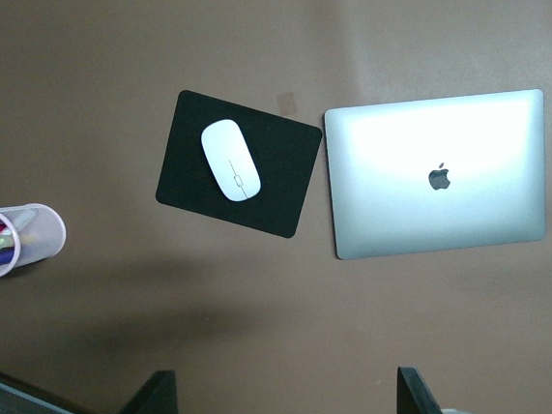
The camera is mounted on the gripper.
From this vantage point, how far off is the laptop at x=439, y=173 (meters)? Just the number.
0.525
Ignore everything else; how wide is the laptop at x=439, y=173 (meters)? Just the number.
0.210
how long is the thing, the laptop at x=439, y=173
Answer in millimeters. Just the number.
302
